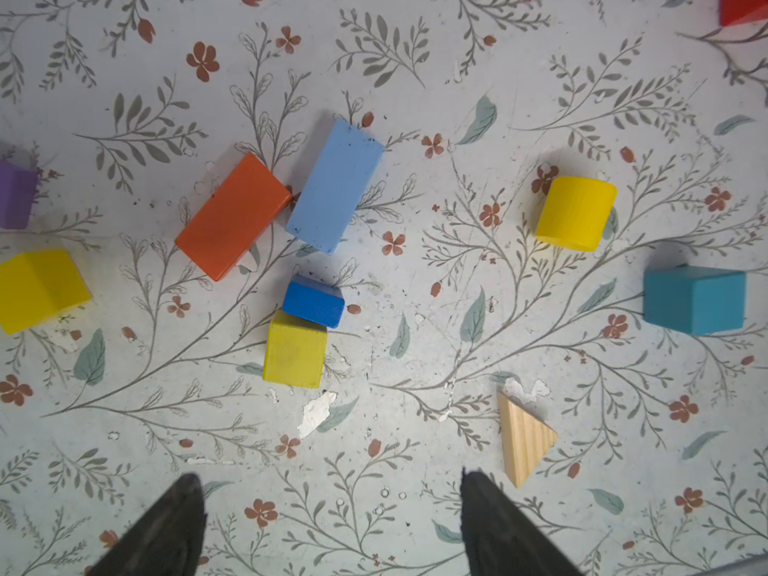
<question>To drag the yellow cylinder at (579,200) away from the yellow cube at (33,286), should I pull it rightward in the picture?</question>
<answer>yes</answer>
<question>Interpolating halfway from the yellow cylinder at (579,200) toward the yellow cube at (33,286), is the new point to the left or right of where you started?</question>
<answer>left</answer>
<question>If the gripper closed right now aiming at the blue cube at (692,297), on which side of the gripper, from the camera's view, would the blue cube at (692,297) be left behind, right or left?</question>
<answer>right</answer>
